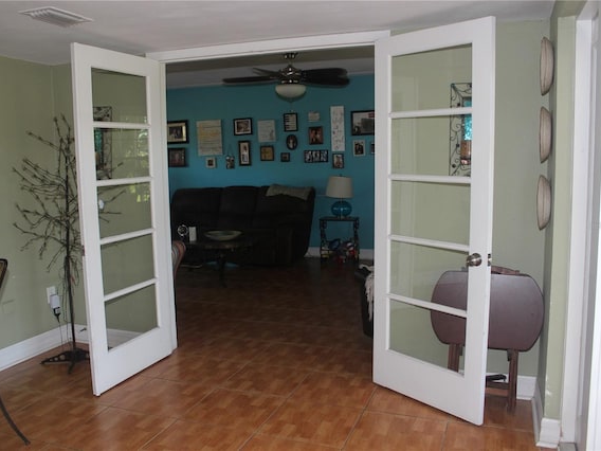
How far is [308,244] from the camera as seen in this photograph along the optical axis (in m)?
7.97

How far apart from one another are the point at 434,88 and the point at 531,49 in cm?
58

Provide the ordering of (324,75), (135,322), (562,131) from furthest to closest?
(324,75) > (135,322) > (562,131)

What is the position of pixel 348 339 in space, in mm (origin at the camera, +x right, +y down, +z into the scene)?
(383, 908, 4581)

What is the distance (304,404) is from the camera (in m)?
3.41

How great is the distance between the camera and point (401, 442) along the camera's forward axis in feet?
9.71

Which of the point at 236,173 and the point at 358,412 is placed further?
the point at 236,173

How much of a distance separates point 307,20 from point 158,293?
2149 millimetres

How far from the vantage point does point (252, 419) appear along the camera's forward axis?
10.6ft

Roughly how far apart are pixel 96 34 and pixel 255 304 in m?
3.08

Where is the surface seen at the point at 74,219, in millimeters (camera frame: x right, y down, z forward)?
(-1796, -46, 4509)

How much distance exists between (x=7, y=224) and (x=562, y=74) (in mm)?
3756

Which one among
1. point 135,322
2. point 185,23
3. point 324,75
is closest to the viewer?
point 185,23

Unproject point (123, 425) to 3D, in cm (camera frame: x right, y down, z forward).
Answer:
(-99, 112, 318)

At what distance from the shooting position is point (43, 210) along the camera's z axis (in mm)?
4472

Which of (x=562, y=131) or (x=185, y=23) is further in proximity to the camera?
(x=185, y=23)

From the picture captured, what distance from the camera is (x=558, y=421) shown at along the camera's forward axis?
2.91m

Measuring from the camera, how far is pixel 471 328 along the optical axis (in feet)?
10.1

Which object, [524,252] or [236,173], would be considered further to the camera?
[236,173]

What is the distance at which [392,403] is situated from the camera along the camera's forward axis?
11.2 ft

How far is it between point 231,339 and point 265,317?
679 mm

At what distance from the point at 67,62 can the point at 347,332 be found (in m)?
3.11

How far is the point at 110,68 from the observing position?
11.7 feet
